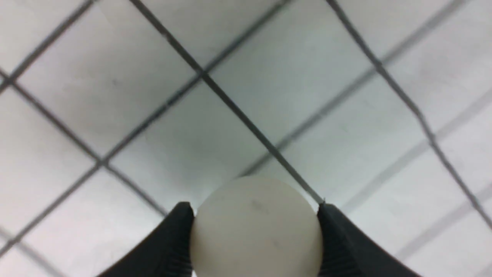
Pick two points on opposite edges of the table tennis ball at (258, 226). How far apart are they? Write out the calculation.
Real size ≈ 3.7 cm
Endpoints: (192, 226), (319, 226)
Size in pixels = 319 - 192 = 127 px
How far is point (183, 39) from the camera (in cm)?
11.1
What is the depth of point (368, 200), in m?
0.133
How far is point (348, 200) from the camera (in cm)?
13.2
